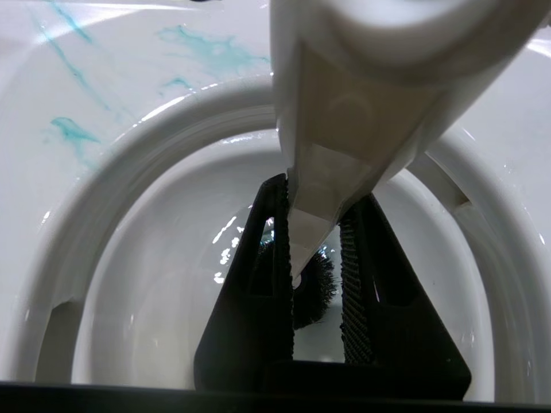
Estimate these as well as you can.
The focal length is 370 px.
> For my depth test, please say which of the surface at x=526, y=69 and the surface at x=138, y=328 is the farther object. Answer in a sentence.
As for the surface at x=526, y=69 and the surface at x=138, y=328, the farther away is the surface at x=138, y=328.
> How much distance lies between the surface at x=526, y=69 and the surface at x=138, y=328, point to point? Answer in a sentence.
The straight-line distance between the surface at x=526, y=69 and the surface at x=138, y=328 is 0.319 metres.
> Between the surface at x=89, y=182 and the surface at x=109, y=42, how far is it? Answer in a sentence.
The straight-line distance between the surface at x=109, y=42 and the surface at x=89, y=182 is 0.083 metres.
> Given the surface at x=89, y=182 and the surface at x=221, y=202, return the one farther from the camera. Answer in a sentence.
Of the surface at x=89, y=182 and the surface at x=221, y=202, the more distant from the viewpoint is the surface at x=221, y=202.
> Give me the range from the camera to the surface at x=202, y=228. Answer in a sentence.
The distance from the camera to the surface at x=202, y=228 is 0.314 metres.
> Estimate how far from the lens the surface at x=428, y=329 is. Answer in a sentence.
From where the picture was taken, the surface at x=428, y=329 is about 0.078 metres away.
